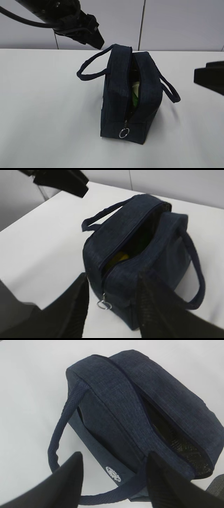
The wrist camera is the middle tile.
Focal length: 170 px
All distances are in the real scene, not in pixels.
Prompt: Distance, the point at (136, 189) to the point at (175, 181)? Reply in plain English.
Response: The distance from the point at (136, 189) to the point at (175, 181) is 19.5 cm.

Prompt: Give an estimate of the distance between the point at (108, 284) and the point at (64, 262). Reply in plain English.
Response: The point at (108, 284) and the point at (64, 262) are 31.4 cm apart.

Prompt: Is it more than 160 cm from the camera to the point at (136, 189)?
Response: no

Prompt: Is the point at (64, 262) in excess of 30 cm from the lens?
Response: yes

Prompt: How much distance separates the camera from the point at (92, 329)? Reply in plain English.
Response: The image puts the point at (92, 329) at a depth of 37.0 cm.

